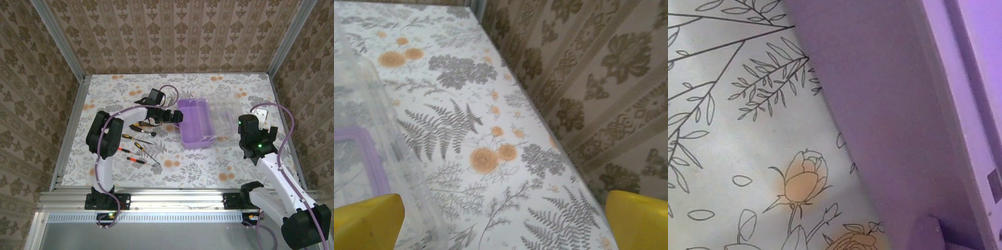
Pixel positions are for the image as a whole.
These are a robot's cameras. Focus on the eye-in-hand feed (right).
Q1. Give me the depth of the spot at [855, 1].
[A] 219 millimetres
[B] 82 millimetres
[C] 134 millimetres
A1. B

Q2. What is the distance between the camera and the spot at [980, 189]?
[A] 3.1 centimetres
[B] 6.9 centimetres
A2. B

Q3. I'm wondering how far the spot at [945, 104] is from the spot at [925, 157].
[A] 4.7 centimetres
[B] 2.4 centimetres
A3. B

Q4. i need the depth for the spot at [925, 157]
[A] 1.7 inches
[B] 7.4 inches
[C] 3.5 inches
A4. C

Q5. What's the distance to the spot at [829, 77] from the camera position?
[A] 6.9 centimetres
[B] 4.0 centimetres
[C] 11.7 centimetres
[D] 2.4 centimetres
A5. C

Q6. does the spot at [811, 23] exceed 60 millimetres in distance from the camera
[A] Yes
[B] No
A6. A

